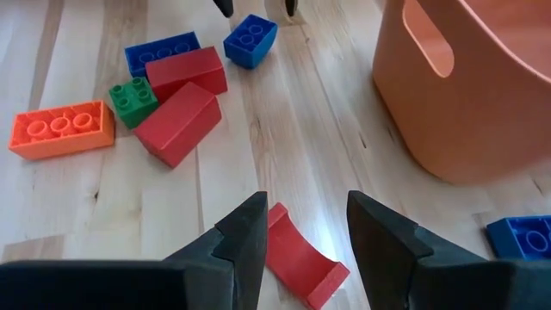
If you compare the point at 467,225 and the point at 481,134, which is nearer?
the point at 481,134

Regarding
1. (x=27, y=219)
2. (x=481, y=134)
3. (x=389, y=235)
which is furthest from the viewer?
(x=27, y=219)

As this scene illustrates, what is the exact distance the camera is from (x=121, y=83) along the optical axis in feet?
0.847

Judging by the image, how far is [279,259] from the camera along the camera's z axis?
0.180 m

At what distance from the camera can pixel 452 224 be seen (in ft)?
0.673

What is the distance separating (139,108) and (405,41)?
207 mm

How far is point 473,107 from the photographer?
150 millimetres

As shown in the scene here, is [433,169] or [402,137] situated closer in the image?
[433,169]

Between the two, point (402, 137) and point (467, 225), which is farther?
point (402, 137)

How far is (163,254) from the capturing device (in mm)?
188

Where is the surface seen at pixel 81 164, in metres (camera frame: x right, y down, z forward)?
(-0.155, 0.006, 0.217)

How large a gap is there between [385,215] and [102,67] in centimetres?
29.4

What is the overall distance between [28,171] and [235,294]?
0.784 feet

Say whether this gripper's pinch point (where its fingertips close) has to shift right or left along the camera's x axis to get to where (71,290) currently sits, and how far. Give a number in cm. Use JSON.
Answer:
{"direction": "left", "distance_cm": 3.7}

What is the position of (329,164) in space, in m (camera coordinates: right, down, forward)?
(0.041, 0.006, 0.225)

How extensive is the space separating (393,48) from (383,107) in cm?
5.8

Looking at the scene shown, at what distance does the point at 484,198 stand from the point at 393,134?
0.275 feet

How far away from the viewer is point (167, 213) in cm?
20.1

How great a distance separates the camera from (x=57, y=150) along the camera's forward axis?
21.1 centimetres

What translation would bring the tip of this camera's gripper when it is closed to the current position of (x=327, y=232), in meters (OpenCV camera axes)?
(0.025, 0.035, 0.090)

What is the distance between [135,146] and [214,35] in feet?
0.479

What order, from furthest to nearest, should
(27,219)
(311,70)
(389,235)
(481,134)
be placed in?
1. (311,70)
2. (27,219)
3. (481,134)
4. (389,235)

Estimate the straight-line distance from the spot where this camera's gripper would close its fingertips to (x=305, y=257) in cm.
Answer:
8.9

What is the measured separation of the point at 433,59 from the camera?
0.282m

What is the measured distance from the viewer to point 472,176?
19.3 centimetres

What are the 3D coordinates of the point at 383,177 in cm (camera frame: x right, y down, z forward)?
(8.4, 1.6, 22.1)

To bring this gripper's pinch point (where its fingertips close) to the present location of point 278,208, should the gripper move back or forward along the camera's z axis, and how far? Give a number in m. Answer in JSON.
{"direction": "forward", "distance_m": 0.067}
